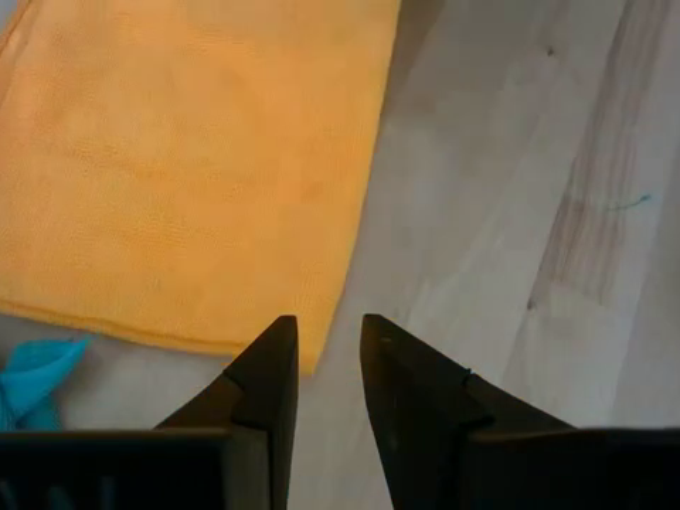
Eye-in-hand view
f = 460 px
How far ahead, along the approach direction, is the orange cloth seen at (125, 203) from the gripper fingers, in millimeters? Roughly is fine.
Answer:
117 mm
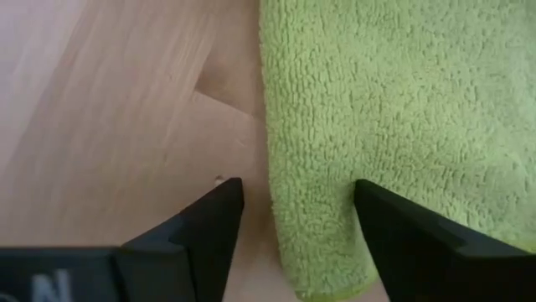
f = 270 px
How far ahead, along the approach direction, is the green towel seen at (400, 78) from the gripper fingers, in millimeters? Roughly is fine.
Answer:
21 mm
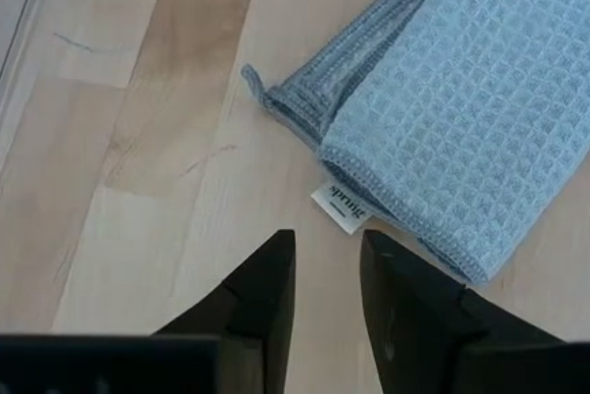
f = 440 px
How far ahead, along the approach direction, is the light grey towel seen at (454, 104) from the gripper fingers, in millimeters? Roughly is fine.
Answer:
83 mm
